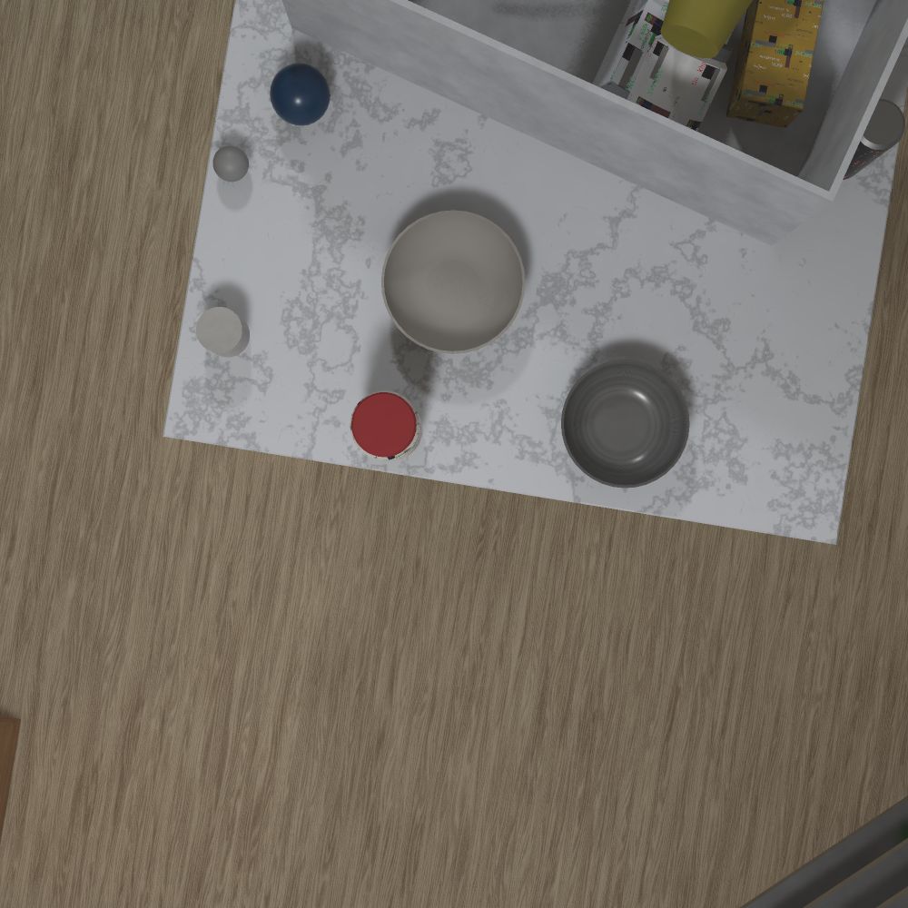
Question: Depth difference? point <798, 800> vs. the ball at <231, 163>.
Answer: 0.94m

Question: Is it the bowl at <453, 281> or point <706, 573> that's farther from the camera?
Answer: point <706, 573>

Question: Let me check the distance from the bowl at <453, 281> to point <751, 133>.
Answer: 0.38m

Question: Is distance camera to point <635, 14> smaller than 2.5m?
Answer: yes

Question: what is distance between point <845, 24> and the ball at <231, 163>
Answer: 0.71m

Question: Point <438, 70> from point <706, 573>, distance?
Answer: 1.28m

Question: How far from the camera would you say point <737, 74> is?
Answer: 1.33m

Question: If I'm looking through this camera, how far away is point <845, 24>?
Answer: 1.36m

